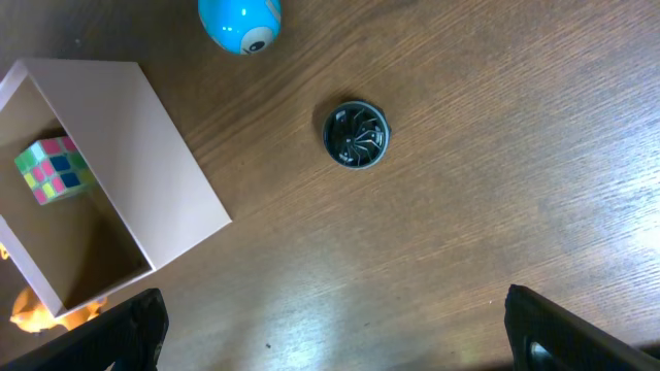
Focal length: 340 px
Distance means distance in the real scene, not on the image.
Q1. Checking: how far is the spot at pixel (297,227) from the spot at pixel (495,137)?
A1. 19.0 centimeters

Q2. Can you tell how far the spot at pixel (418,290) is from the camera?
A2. 30.4 centimeters

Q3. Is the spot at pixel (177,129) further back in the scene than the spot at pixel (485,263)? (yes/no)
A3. yes

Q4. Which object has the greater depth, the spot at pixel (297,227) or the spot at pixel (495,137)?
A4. the spot at pixel (297,227)

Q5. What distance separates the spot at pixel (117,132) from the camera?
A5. 27.9 centimeters

